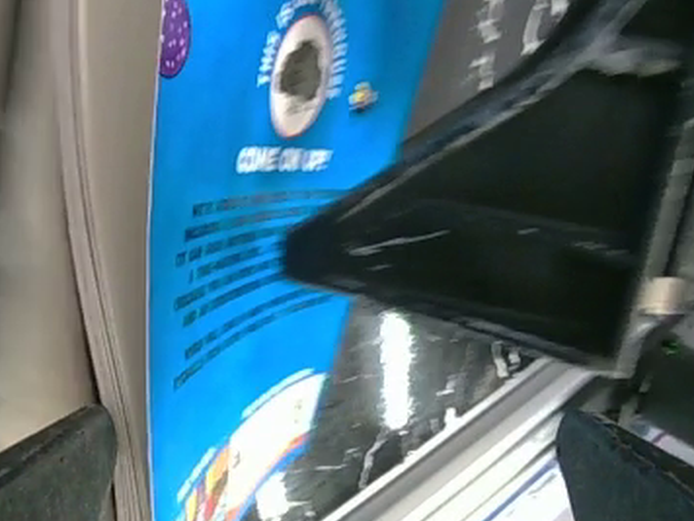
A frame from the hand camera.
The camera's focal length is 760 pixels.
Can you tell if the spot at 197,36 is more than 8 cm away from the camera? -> Yes.
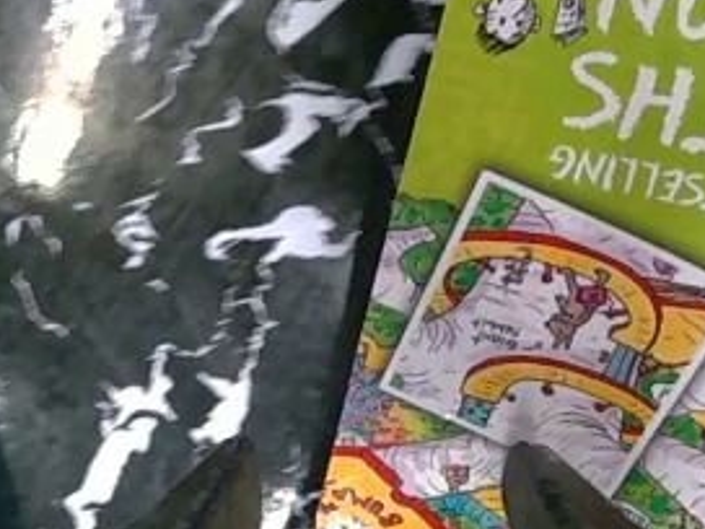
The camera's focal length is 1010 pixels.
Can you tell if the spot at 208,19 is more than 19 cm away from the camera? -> No.
